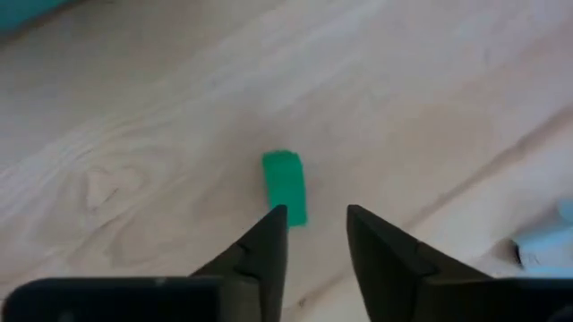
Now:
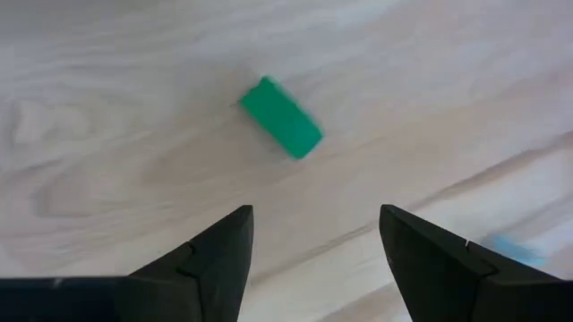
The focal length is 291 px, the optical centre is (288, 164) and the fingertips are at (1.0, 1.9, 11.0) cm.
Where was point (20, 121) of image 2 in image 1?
[89, 189]
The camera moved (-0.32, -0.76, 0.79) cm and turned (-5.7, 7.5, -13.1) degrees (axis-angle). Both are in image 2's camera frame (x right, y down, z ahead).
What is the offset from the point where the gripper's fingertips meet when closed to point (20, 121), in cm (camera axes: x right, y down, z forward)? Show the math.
Match in image 1: (89, 189)
Lens distortion: small
Without the rotation = (89, 189) rotated by (5.7, -7.5, 13.1) degrees = (29, 106)
Shift in y = 106 - 121 = -15 px
Pixels from centre = 106 - 164 = -58 px
Depth = (focal length * move down - pixels from centre * move ahead) / shift = (291 * (-0.76) - (-58) * 0.79) / (-15) = (-221.16 - (-45.82)) / (-15) = -175.34 / (-15) = 11.7 cm
Right of the camera ~ -11.0 cm
Down from the camera ~ -1.7 cm
From the fingertips = (right, down, depth) - fingertips = (-11.0, -1.7, 11.7) - (1.0, 1.9, 11.0) = (-12.0, -3.6, 0.7) cm
Between the fingers? no
